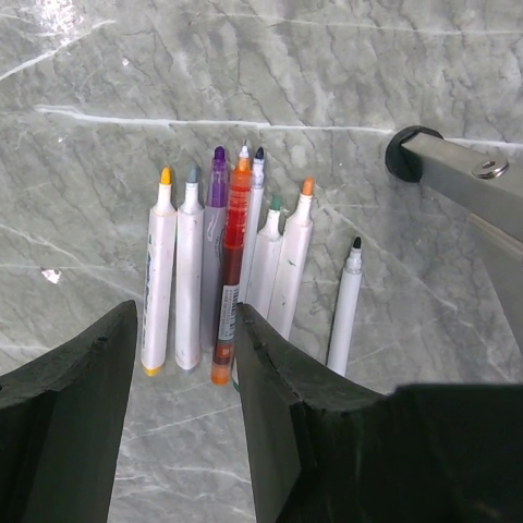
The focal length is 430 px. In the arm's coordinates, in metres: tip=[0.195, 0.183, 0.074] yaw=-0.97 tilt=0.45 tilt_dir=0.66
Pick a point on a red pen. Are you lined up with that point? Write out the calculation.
Red pen: pixel (240, 182)
Spot straight below the gripper: (192, 248)
Offset right in the image ≈ 0.021 m
Offset up in the image ≈ 0.033 m
Image right, in the arm's axes = (cos(yaw), sin(yaw)) = (cos(-0.97), sin(-0.97)) = (0.565, -0.825)
Image up, in the arm's axes = (-sin(yaw), cos(yaw)) = (0.825, 0.565)
Move = offset right * image right + offset up * image up = 0.021 * (0.565, -0.825) + 0.033 * (0.825, 0.565) = (0.039, 0.001) m
Target = tip + move = (0.195, 0.183) + (0.039, 0.001) = (0.234, 0.184) m
Distance to move = sqrt(0.039^2 + 0.001^2) = 0.039 m
Lined up (within 0.02 m)? 0.039 >= 0.02, so no
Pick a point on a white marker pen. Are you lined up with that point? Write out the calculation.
White marker pen: pixel (162, 215)
Spot straight below the gripper: (192, 248)
Offset right in the image ≈ -0.013 m
Offset up in the image ≈ 0.016 m
Image right, in the arm's axes = (cos(yaw), sin(yaw)) = (cos(-0.97), sin(-0.97)) = (0.565, -0.825)
Image up, in the arm's axes = (-sin(yaw), cos(yaw)) = (0.825, 0.565)
Move = offset right * image right + offset up * image up = -0.013 * (0.565, -0.825) + 0.016 * (0.825, 0.565) = (0.006, 0.020) m
Target = tip + move = (0.195, 0.183) + (0.006, 0.020) = (0.201, 0.203) m
Distance to move = sqrt(0.006^2 + 0.020^2) = 0.021 m
Lined up (within 0.02 m)? 0.021 >= 0.02, so no
